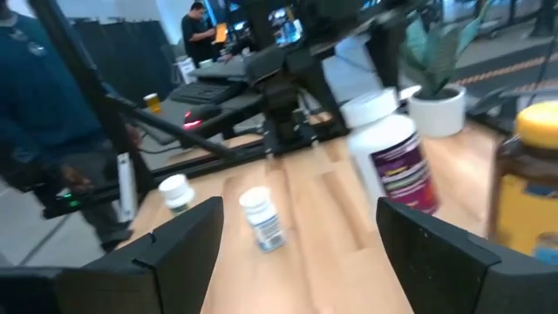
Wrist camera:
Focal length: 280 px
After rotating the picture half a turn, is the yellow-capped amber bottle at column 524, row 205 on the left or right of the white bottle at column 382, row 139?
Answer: Left
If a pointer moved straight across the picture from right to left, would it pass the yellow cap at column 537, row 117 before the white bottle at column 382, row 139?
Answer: Yes
